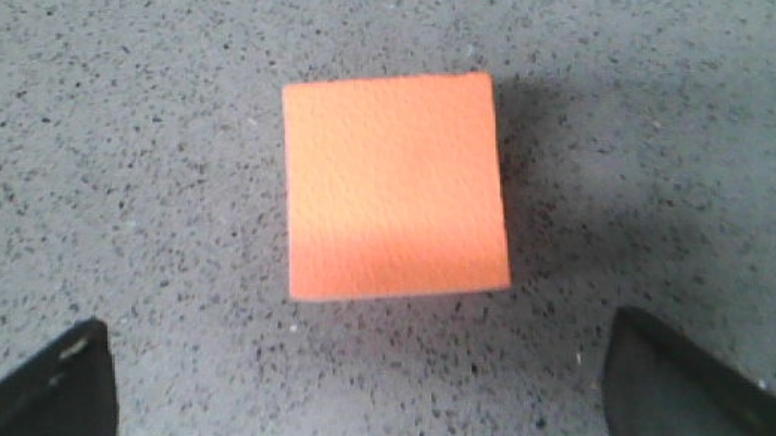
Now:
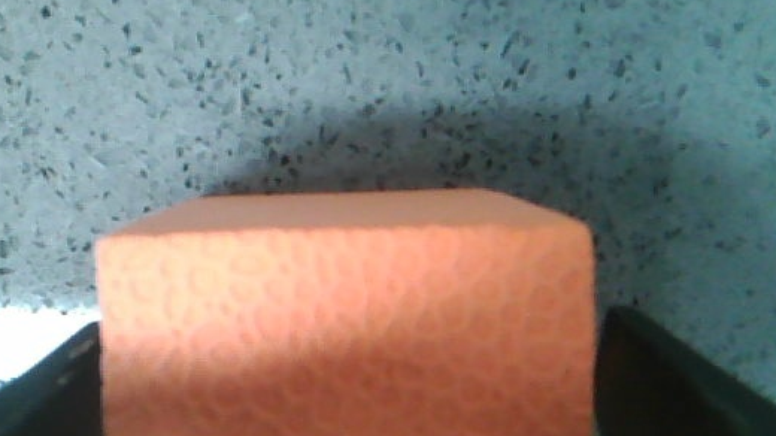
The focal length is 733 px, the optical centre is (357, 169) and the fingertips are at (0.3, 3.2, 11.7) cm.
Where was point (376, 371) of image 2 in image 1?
[401, 137]
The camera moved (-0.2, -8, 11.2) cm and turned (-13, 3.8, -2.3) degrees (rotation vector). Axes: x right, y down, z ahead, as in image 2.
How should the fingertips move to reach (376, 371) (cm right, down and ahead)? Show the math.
In image 1: (401, 137)
Lens distortion: small
Without the rotation = (401, 137) rotated by (13, -3.8, 2.3) degrees = (358, -33)
Disparity in y = -33 - 371 = -404 px
Pixels from centre = -33 - 169 = -202 px
Depth = (focal length * move down - pixels from centre * move ahead) / disparity = (733 * (-8) - (-202) * 11.2) / (-404) = (-5864 - (-2262.4)) / (-404) = -3601.6 / (-404) = 8.9 cm
Right of the camera = (x - centre x) * depth / focal length = (376 - 357) * 8.9 / 733 = 0.2 cm
Down from the camera = (y - centre y) * depth / focal length = (371 - 169) * 8.9 / 733 = 2.5 cm
From the fingertips = (right, down, depth) - fingertips = (0.2, 2.5, 8.9) - (0.3, 3.2, 11.7) = (-0.1, -0.7, -2.8) cm
Between the fingers? maybe
